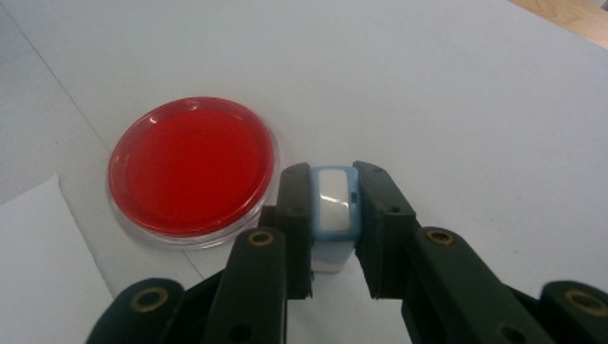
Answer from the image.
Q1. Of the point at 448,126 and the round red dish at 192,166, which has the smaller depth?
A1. The round red dish at 192,166.

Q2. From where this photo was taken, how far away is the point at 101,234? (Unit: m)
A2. 0.140 metres.

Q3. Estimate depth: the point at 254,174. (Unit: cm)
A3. 14.3 centimetres.

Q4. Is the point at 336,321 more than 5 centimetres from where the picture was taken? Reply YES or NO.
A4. YES.

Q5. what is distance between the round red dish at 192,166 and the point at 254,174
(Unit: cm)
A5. 2.9 centimetres.

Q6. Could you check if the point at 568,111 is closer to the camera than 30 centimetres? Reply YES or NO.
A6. YES.

